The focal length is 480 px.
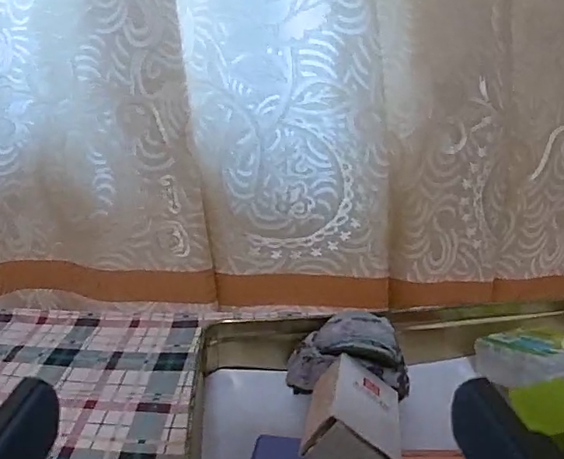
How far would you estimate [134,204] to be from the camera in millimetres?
366

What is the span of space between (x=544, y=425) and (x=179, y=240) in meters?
0.297

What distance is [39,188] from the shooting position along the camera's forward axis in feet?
1.260

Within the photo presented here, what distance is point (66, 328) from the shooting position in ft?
1.172

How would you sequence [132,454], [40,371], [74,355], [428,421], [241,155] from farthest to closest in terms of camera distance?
[241,155] > [74,355] > [40,371] > [428,421] > [132,454]

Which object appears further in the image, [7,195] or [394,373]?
[7,195]

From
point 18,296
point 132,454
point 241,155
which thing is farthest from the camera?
point 18,296

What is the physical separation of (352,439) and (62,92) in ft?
1.100

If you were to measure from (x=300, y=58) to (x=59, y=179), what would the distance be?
22.4 cm

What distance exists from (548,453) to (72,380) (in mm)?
298

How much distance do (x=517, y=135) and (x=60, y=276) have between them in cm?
41.8

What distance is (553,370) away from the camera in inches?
8.78

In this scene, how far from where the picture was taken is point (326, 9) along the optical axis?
315 mm

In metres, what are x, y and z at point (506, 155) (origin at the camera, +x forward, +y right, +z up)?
(0.361, 0.186, 0.062)

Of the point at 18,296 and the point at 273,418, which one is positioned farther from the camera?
the point at 18,296

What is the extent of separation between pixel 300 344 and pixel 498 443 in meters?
0.199

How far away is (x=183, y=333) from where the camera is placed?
0.360m

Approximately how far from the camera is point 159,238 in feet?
1.240

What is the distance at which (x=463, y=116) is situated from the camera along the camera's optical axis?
13.95 inches

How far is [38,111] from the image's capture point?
36.7 centimetres

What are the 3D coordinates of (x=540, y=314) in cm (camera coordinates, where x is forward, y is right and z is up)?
(31.0, 19.1, -6.1)

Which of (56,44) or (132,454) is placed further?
(56,44)

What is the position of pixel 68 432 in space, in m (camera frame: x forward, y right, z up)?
(0.240, -0.124, -0.118)
